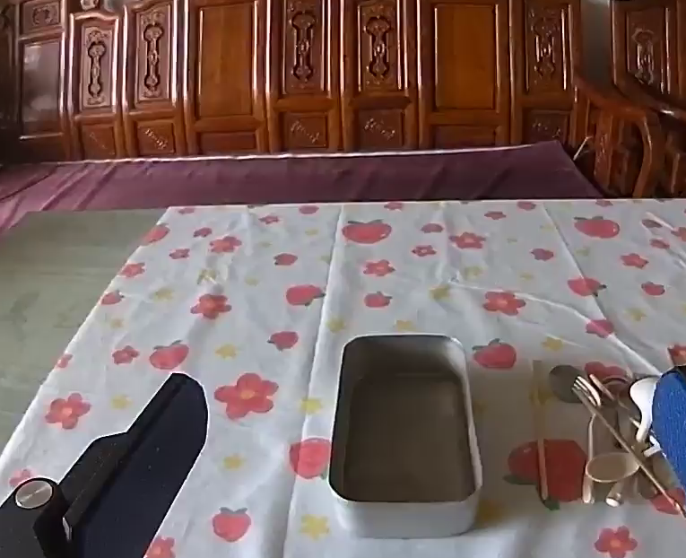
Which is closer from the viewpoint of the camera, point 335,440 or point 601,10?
point 335,440

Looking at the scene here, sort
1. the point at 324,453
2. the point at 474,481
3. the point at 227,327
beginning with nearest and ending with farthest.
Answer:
the point at 474,481 → the point at 324,453 → the point at 227,327

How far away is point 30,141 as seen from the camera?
5.456ft

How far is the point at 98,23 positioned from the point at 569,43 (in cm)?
147.6

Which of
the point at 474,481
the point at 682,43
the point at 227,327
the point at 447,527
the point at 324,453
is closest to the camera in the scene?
the point at 447,527

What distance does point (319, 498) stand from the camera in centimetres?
46.2

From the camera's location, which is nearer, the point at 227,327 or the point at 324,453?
the point at 324,453

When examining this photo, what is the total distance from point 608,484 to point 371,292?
394 millimetres

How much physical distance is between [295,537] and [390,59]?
52.83 inches

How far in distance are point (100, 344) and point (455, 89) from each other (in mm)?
1196

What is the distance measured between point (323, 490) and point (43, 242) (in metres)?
0.74

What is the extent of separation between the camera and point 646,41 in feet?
4.42

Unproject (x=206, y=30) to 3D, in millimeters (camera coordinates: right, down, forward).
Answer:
(-429, -723, 1495)

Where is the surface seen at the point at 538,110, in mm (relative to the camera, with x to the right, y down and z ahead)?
(556, -481, 1460)

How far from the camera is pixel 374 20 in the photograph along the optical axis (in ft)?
4.72

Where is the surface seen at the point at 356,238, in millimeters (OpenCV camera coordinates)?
(21, -63, 861)

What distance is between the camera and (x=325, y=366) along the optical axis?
61.2cm

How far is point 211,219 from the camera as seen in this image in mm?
951

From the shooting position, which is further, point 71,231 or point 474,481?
point 71,231

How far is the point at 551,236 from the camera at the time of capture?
0.83 meters

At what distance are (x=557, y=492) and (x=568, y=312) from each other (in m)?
0.28

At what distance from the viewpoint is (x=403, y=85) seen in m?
1.48

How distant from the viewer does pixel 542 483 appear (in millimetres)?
445
